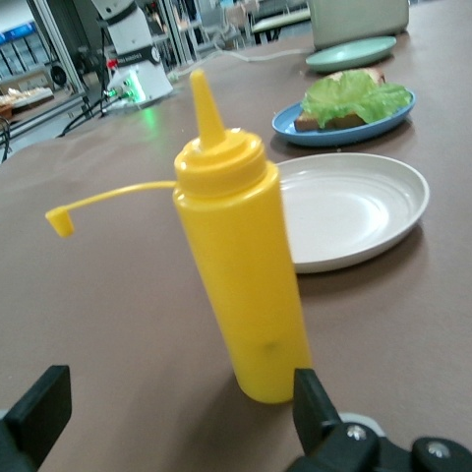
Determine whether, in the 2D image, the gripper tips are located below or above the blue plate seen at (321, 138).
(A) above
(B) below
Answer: (B) below
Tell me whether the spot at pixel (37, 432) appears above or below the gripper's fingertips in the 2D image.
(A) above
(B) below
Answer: (B) below
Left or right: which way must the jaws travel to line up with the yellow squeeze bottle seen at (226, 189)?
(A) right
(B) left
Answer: (A) right
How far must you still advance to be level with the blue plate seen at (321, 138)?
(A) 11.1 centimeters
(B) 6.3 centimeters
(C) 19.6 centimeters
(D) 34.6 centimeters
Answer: (D) 34.6 centimeters
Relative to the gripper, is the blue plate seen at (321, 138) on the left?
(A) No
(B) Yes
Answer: (A) No
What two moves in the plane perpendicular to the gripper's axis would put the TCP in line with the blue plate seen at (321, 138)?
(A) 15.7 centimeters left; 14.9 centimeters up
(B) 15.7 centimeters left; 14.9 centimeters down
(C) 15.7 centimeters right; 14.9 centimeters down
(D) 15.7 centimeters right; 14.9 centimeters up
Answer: (D) 15.7 centimeters right; 14.9 centimeters up
